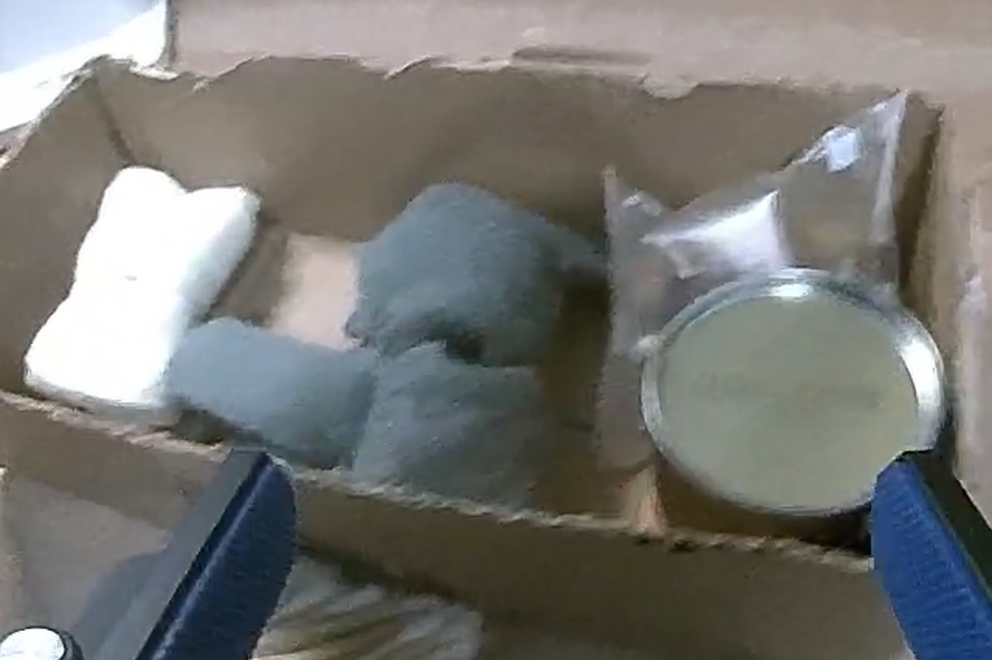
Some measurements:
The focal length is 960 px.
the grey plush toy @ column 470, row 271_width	0.052 m
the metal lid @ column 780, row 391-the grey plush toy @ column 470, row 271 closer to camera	the metal lid
